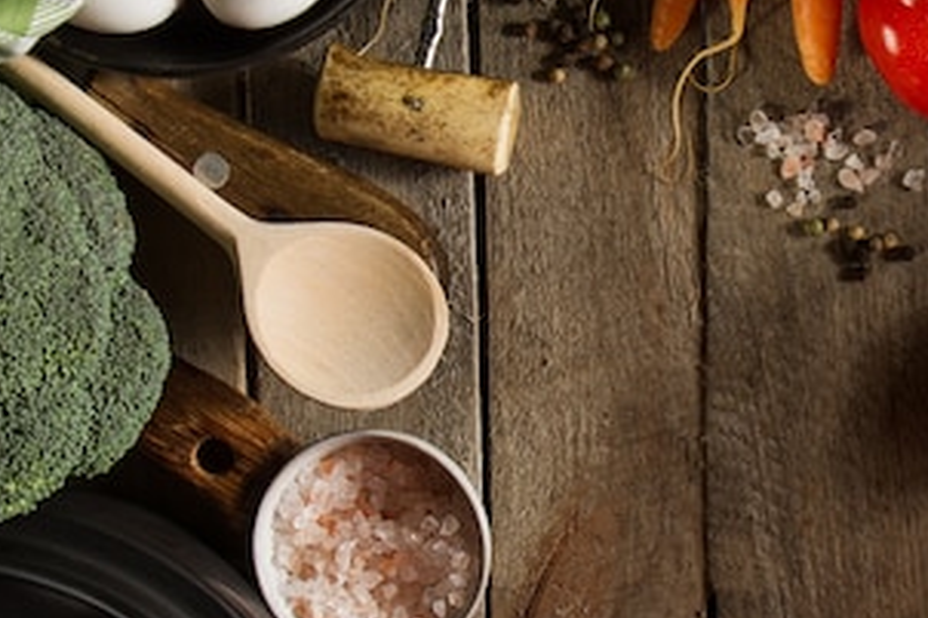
What is the distance between the camera and the wooden serving utensil located at [287, 269]? A rough figure will do.
=> The camera is 91cm from the wooden serving utensil located at [287, 269].
